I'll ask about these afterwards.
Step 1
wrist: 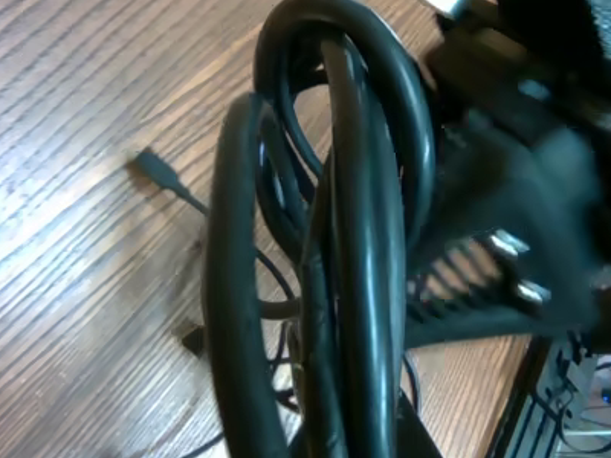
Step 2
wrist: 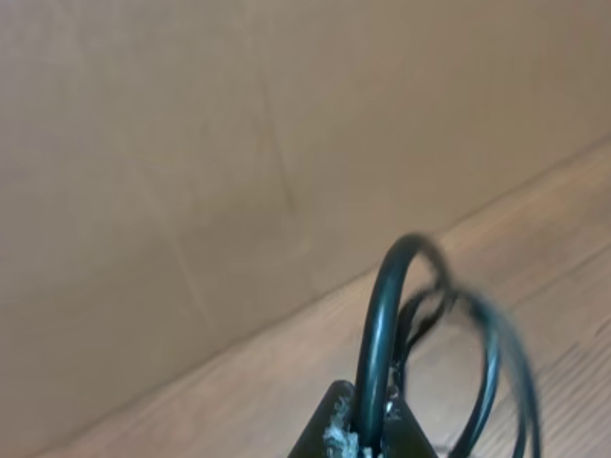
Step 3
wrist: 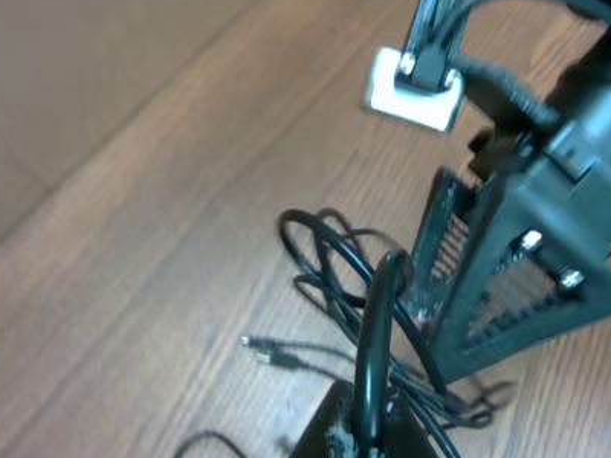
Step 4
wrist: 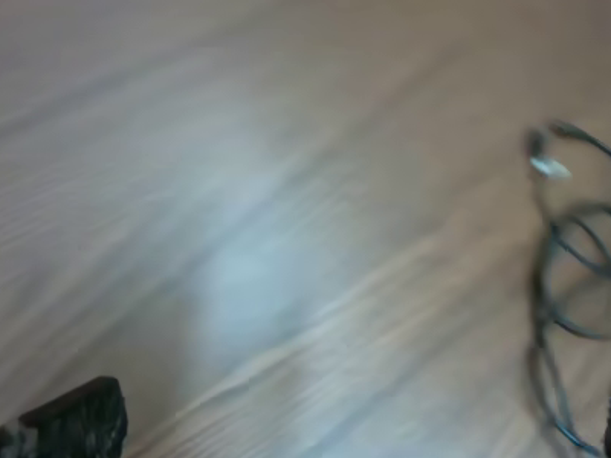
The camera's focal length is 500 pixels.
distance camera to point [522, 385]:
37.5 centimetres
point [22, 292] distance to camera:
32.3 centimetres
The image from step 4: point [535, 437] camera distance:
37.1 centimetres
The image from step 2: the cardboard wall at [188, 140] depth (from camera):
47.2 centimetres
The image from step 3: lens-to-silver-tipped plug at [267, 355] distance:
49.7 centimetres
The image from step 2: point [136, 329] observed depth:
58.6 centimetres
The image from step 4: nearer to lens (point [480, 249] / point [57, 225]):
point [57, 225]
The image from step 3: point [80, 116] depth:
58.5 centimetres
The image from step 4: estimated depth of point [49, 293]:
32.6 centimetres
